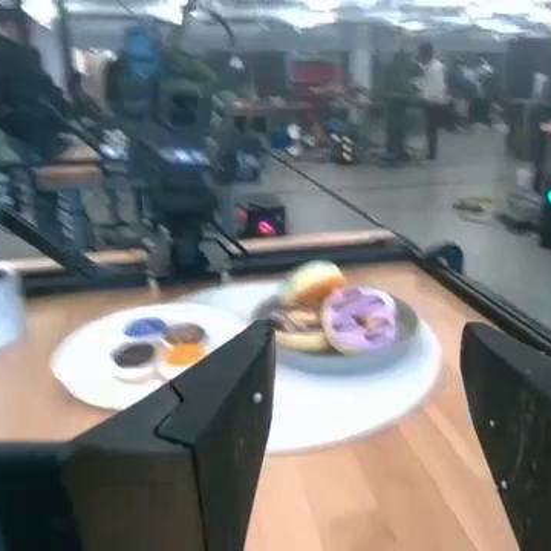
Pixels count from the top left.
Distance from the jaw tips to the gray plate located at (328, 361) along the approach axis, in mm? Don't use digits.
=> Three hundred forty-seven millimetres.
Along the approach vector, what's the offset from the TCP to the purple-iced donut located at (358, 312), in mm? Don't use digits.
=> Three hundred ninety millimetres.
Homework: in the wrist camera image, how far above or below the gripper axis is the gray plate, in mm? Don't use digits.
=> Two hundred seven millimetres down.
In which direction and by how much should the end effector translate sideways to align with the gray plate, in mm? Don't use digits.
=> One millimetre to the left.
